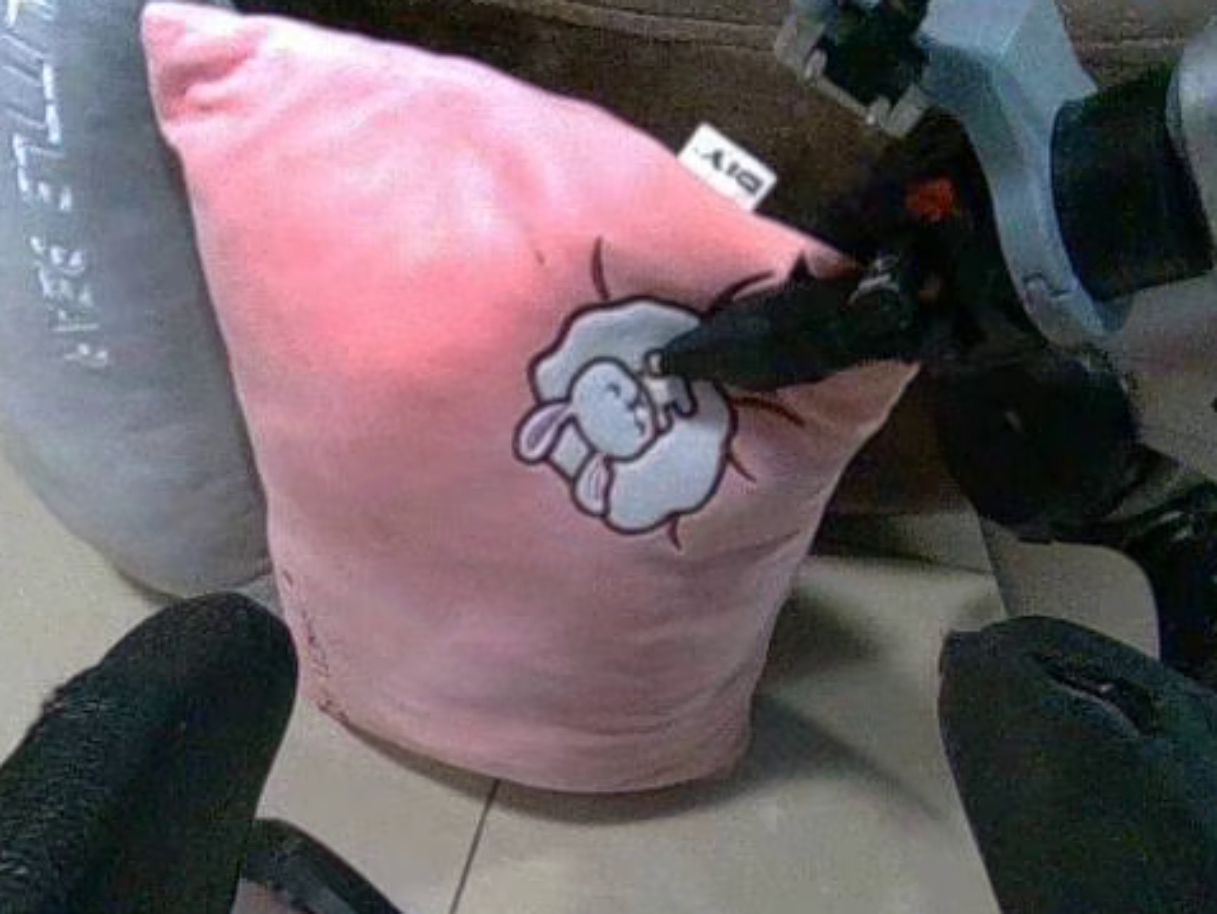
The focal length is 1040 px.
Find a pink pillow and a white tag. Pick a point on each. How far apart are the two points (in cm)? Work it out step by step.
Pink pillow: at (538, 543), depth: about 40.0 cm
White tag: at (719, 161), depth: about 31.7 cm
Offset across the image: about 12.7 cm
Depth offset = 40.0 - 31.7 = 8.3 cm
Distance = sqrt(offset across the image^2 + depth offset^2) = sqrt(12.7^2 + 8.3^2) = 15.2 cm
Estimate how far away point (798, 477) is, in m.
0.379
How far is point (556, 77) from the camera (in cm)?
39.7
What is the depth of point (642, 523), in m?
0.385
